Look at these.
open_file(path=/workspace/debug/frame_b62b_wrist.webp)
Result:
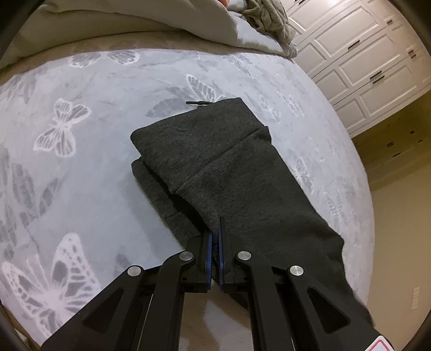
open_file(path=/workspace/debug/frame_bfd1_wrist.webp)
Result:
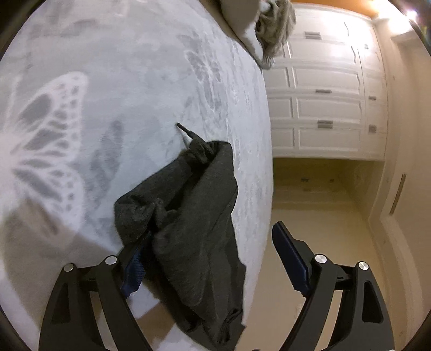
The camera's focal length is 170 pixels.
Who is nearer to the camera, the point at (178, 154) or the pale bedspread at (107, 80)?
pale bedspread at (107, 80)
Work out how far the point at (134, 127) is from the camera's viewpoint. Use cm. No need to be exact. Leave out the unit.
10
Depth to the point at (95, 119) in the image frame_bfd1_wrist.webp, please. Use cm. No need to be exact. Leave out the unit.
7
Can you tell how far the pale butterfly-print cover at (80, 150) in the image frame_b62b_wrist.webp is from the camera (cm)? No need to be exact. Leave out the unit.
10
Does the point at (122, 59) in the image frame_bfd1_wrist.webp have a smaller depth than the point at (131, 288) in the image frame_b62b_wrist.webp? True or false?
False.
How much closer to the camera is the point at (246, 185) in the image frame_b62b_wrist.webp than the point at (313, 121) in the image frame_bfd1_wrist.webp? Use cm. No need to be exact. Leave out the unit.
164
